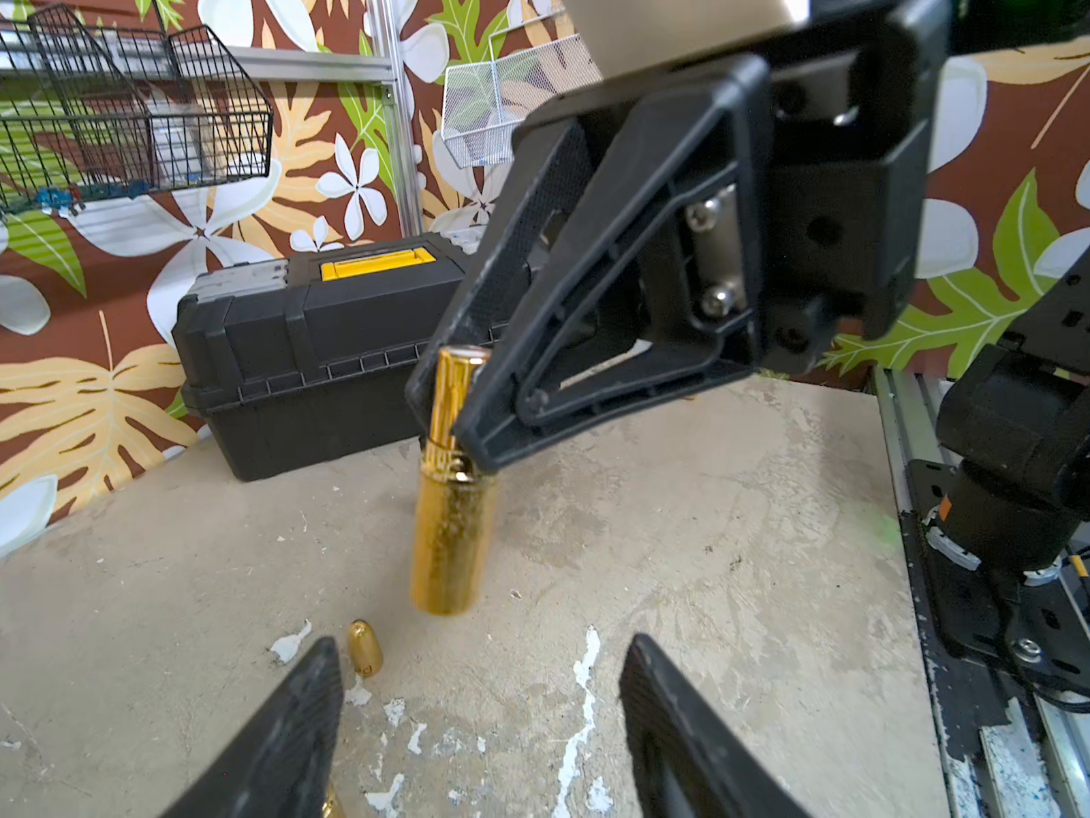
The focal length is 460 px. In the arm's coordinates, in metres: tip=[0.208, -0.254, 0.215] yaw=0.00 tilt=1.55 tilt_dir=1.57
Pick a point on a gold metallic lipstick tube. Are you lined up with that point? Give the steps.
Gold metallic lipstick tube: at (458, 492)
Going straight down, the gripper lands: below the picture
Offset right in the picture ≈ -0.004 m
Offset up in the picture ≈ 0.021 m
Picture right, in the arm's axes = (cos(yaw), sin(yaw)) = (cos(0.00), sin(0.00)) = (1.000, 0.000)
Picture up, in the arm's axes = (-sin(yaw), cos(yaw)) = (0.000, 1.000)
Move = offset right × picture right + offset up × picture up = -0.004 × (1.000, 0.000) + 0.021 × (0.000, 1.000) = (-0.004, 0.021) m
Goal = tip + move = (0.208, -0.254) + (-0.004, 0.021) = (0.204, -0.233) m
Distance to move = √((-0.004)² + 0.021²) = 0.021 m
Lined up (within 0.02 m)? 0.021 ≥ 0.02, so no
